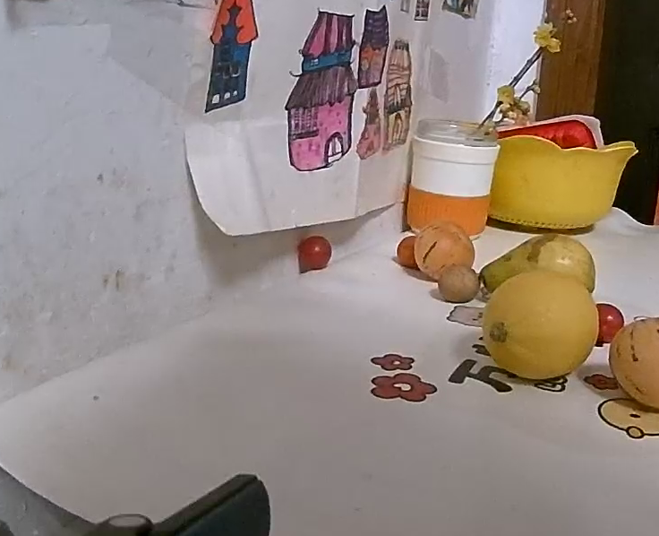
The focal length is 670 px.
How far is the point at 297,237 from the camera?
47.8 cm

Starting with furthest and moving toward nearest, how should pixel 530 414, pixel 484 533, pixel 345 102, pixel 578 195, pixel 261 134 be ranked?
1. pixel 578 195
2. pixel 345 102
3. pixel 261 134
4. pixel 530 414
5. pixel 484 533

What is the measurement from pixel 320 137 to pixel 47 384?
264mm

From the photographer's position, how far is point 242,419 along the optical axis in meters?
0.269

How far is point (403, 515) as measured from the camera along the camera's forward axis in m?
0.209

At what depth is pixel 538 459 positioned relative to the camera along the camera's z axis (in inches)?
9.57

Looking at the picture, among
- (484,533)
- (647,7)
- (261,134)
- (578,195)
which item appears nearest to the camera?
(484,533)

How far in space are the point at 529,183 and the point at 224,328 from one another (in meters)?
0.397

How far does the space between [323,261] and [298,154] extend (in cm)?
8.1

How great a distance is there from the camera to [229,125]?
0.386 meters

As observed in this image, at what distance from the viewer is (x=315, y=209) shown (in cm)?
46.7

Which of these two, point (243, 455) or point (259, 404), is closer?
point (243, 455)

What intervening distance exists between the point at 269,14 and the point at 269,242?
0.486ft

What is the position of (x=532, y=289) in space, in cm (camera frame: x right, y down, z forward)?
(9.7, 1.0, 30.9)

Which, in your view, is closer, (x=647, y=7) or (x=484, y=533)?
(x=484, y=533)

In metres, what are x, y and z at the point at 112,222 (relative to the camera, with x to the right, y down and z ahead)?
(-0.108, -0.023, 0.318)

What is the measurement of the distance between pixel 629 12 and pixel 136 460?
992 mm

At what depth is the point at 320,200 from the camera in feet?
1.550

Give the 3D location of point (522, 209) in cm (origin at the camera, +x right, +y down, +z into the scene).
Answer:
(19.7, -6.2, 66.5)

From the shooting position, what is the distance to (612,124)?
0.974 m

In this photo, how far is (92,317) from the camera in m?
0.314

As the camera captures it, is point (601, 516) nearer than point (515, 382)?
Yes

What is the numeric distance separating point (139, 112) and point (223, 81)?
0.070m
